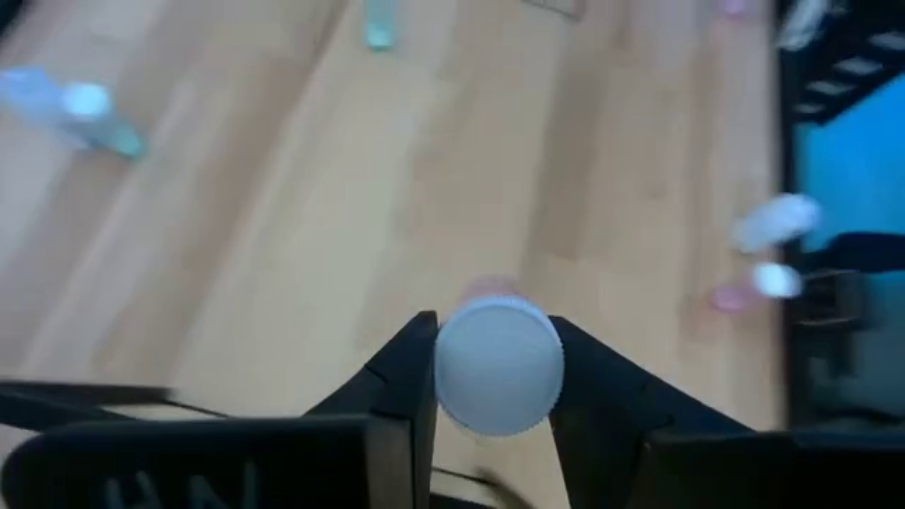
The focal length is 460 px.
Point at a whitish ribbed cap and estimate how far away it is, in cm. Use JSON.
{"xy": [498, 355], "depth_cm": 9.1}
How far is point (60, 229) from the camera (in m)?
0.343
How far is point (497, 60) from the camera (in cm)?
39.2
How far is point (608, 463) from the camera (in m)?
0.066
